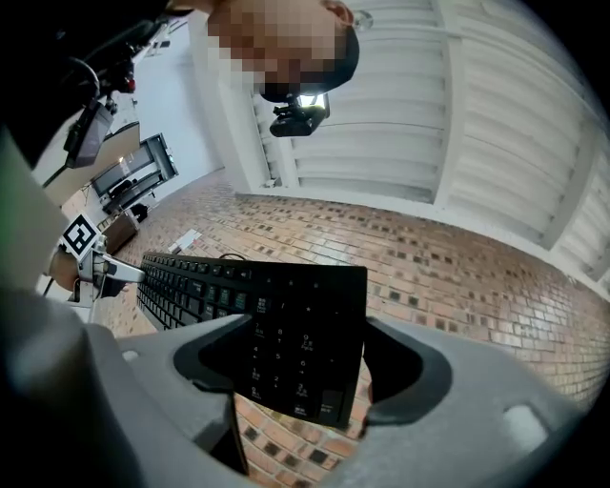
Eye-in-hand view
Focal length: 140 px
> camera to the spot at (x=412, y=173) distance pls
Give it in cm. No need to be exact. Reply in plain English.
The spot at (x=412, y=173) sits about 104 centimetres away.
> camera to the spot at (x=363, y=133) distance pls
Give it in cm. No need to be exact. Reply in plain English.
The spot at (x=363, y=133) sits about 104 centimetres away.
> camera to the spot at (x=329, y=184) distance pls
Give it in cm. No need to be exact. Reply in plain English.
The spot at (x=329, y=184) sits about 155 centimetres away.
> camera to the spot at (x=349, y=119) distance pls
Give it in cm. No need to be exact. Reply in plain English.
The spot at (x=349, y=119) sits about 101 centimetres away.
